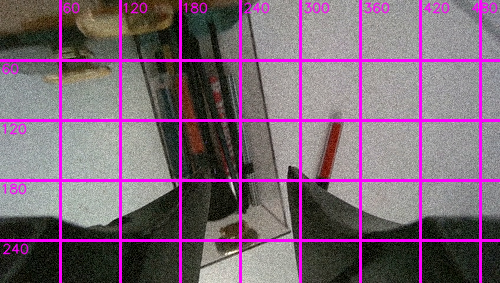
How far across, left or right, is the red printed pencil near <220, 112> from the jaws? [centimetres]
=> left: 2.6 cm
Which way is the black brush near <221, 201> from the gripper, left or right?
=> left
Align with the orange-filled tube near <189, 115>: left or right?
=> left
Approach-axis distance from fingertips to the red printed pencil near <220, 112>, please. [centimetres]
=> 8.1 cm
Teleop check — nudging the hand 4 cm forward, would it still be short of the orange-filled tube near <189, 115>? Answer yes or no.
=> yes
